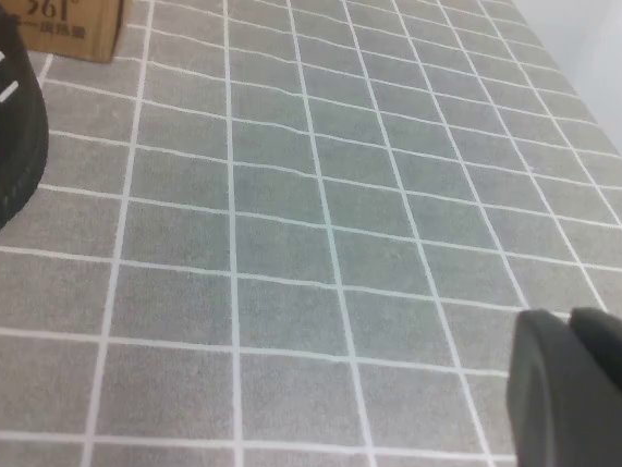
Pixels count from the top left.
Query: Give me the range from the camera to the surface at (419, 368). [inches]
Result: About 10.3 inches
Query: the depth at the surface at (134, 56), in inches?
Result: About 14.2 inches
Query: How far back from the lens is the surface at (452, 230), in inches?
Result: About 13.1 inches
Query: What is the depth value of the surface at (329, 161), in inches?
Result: About 13.6 inches
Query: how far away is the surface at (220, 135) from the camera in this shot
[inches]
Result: About 13.1 inches
